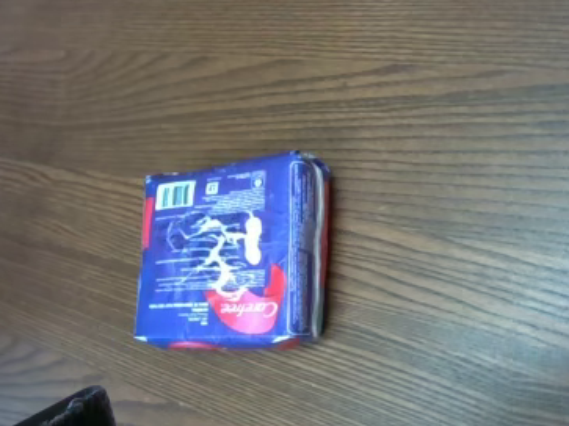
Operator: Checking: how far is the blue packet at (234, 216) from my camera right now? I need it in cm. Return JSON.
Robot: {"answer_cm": 32.5}
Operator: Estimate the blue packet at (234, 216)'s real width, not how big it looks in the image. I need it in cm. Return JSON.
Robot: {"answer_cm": 12.7}
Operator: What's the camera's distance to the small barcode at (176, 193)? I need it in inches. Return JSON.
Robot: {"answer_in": 13.7}
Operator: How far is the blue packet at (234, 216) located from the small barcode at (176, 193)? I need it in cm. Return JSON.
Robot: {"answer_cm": 5.3}
